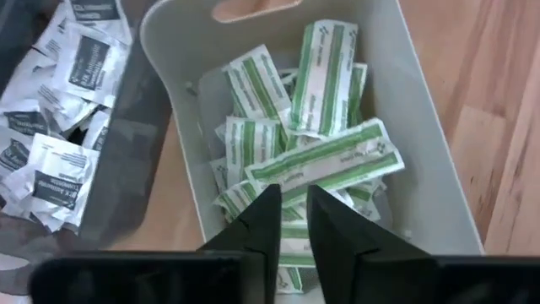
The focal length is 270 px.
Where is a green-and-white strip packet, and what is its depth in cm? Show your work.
Position in the image: (319, 110)
Edges: (298, 75), (349, 82)
Span in the image = √((349 − 298)² + (82 − 75)²) = 51 px
Actual span ≈ 3.4 cm
Distance = focal length × actual span / span in the image = 270 × 3.4 / 51 = 18.0 cm
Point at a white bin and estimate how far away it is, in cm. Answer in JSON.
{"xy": [191, 43], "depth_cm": 17.9}
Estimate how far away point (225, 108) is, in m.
0.215
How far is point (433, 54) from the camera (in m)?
0.223
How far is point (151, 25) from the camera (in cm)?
15.4
